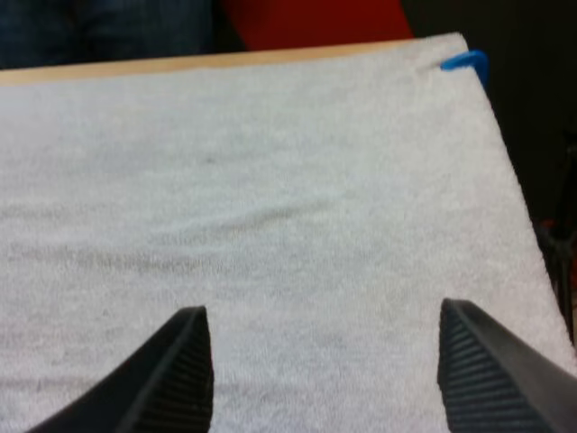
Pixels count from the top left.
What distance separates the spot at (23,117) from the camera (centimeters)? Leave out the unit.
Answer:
66.2
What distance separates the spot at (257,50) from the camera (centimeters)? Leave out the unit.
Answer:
101.6
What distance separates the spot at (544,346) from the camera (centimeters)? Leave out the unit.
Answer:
37.5
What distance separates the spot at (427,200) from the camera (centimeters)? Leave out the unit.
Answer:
48.9
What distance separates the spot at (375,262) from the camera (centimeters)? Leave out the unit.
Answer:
44.3
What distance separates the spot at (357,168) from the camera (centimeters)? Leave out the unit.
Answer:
53.1
